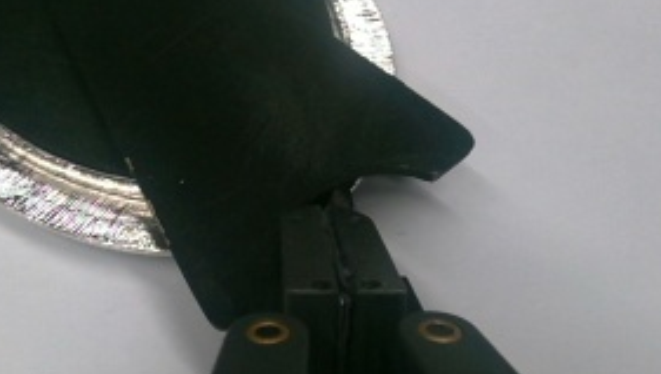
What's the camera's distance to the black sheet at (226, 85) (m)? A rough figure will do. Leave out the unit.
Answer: 0.12
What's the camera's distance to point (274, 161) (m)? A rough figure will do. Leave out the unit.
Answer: 0.10
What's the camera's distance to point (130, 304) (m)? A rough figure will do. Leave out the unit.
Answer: 0.10
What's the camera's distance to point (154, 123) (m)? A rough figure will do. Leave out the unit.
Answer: 0.11
